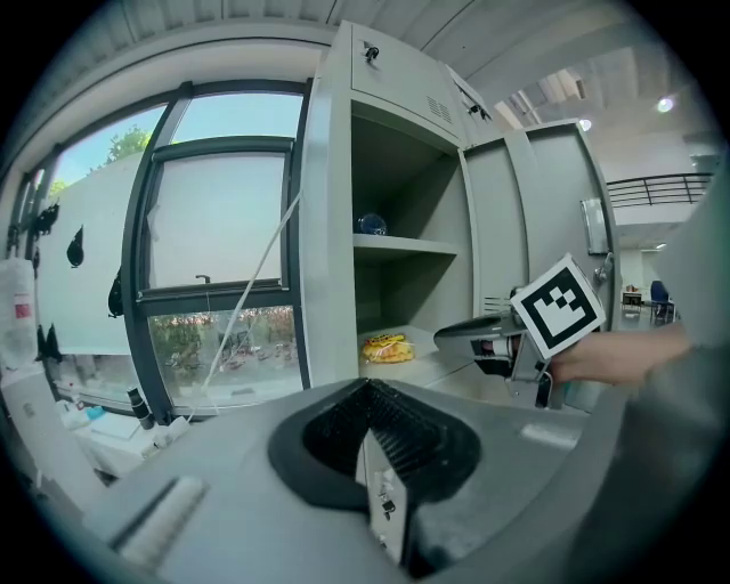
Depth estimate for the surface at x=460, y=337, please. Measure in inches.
Approximately 7.5 inches.
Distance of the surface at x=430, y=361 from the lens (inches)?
10.7 inches, roughly.
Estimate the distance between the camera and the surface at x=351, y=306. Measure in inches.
Close to 7.5 inches.
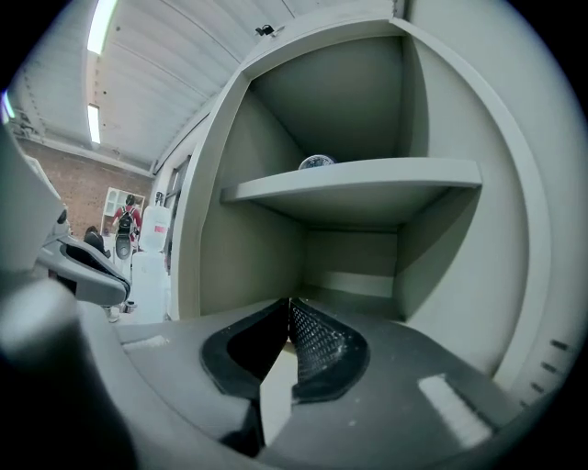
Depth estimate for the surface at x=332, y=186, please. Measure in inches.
Approximately 4.5 inches.
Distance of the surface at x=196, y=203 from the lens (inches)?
5.1 inches, roughly.
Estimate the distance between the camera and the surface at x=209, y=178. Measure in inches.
Close to 5.5 inches.
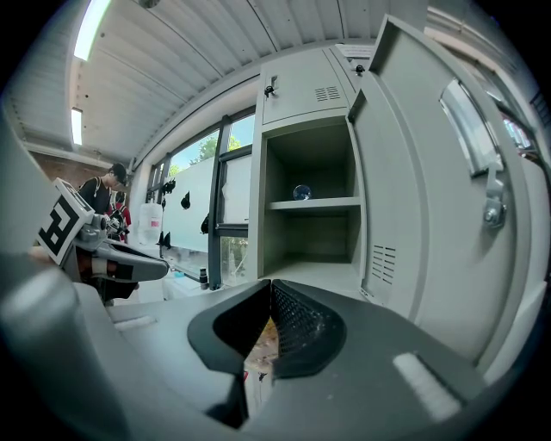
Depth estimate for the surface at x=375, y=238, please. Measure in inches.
Approximately 8.2 inches.
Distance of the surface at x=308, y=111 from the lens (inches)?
11.6 inches, roughly.
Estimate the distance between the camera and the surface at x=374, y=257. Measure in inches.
Close to 8.1 inches.
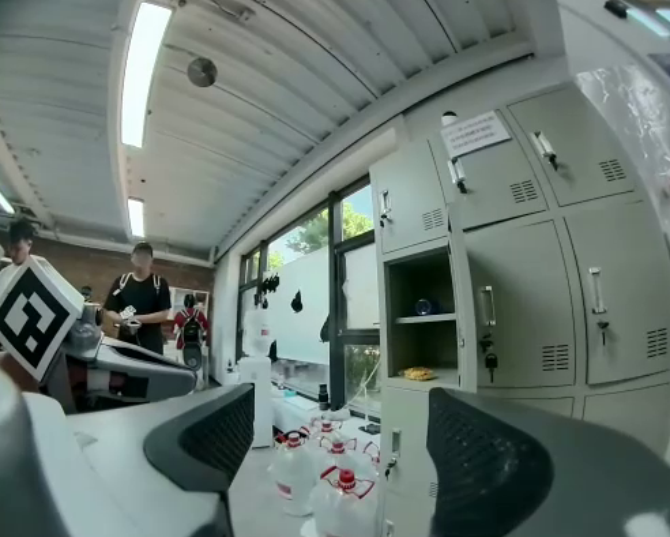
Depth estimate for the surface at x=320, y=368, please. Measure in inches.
Approximately 76.8 inches.
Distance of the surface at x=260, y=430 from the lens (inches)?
56.9 inches, roughly.
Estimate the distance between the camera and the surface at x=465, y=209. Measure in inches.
Close to 22.0 inches.
